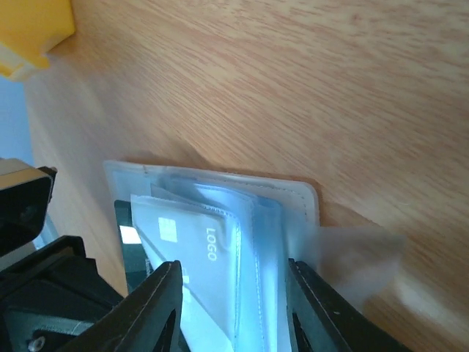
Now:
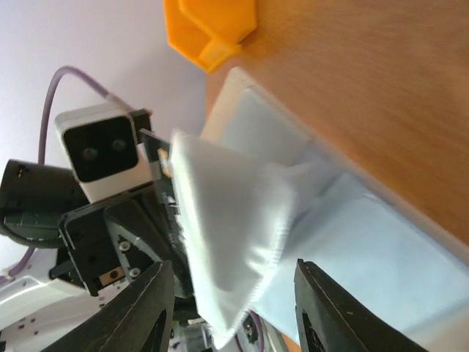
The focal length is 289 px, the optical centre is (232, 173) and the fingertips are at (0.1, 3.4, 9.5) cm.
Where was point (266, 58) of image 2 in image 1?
[91, 80]
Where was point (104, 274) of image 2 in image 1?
out of view
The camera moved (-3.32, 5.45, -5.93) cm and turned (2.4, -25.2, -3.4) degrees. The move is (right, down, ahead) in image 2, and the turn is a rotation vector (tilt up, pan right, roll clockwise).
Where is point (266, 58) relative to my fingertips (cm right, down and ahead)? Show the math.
Match in image 1: (91, 80)
Lens distortion: small
With the camera's turn undone = (91, 80) rotated by (-2.4, 25.2, 3.4) degrees = (233, 98)
Parallax in y = 98 − 58 = 40 px
Pixels from centre = 98 − 173 = -75 px
Depth = (focal length × move down − pixels from centre × move ahead) ÷ parallax = (289 × 5.45 − (-75) × (-5.93)) ÷ 40 = (1575.05 − 444.75) ÷ 40 = 1130.3 ÷ 40 = 28.3 cm
Right of the camera ≈ 3.4 cm
Down from the camera ≈ -11.4 cm
Offset = (right, down, depth) − fingertips = (3.4, -11.4, 28.3) − (0.1, 3.4, 9.5) = (3.3, -14.8, 18.8) cm
Between the fingers? no
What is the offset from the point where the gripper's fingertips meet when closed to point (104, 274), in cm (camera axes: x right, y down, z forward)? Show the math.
Match in image 1: out of view, so can't triangulate
Estimated depth ≈ 20.8 cm
Right of the camera = (x − centre x) × depth ÷ focal length = (104 − 232) × 20.8 ÷ 289 = -9.2 cm
Down from the camera = (y − centre y) × depth ÷ focal length = (274 − 173) × 20.8 ÷ 289 = 7.3 cm
Offset = (right, down, depth) − fingertips = (-9.2, 7.3, 20.8) − (0.1, 3.4, 9.5) = (-9.3, 3.9, 11.3) cm
Between the fingers? no
